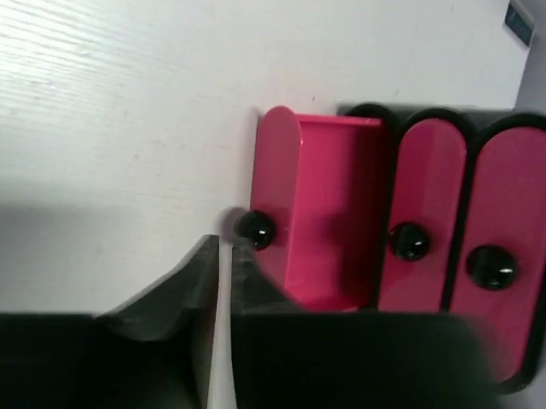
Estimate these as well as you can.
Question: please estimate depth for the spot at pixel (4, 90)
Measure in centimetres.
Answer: 20.2 centimetres.

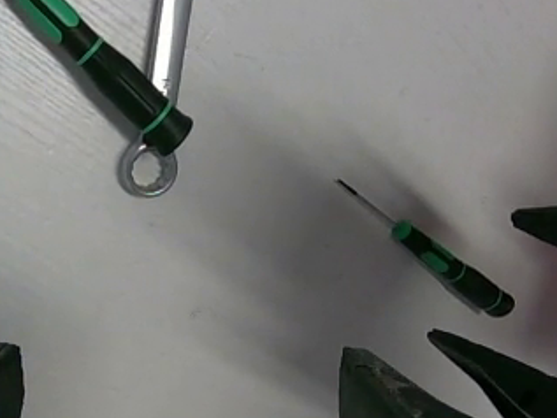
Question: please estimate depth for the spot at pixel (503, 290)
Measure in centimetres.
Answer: 43.4 centimetres.

